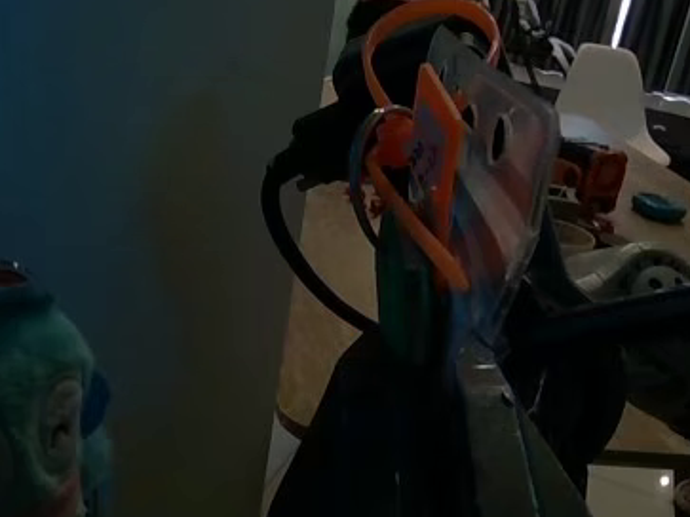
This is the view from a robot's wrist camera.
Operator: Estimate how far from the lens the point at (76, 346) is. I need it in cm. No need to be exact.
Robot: 19 centimeters.
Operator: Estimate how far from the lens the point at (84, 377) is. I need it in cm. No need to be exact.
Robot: 19 centimeters.
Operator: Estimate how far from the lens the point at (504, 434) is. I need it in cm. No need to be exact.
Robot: 8 centimeters.
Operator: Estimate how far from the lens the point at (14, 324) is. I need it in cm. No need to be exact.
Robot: 17 centimeters.
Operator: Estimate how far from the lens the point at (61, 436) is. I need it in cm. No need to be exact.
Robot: 18 centimeters.
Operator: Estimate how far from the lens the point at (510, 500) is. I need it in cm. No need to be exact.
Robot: 7 centimeters.
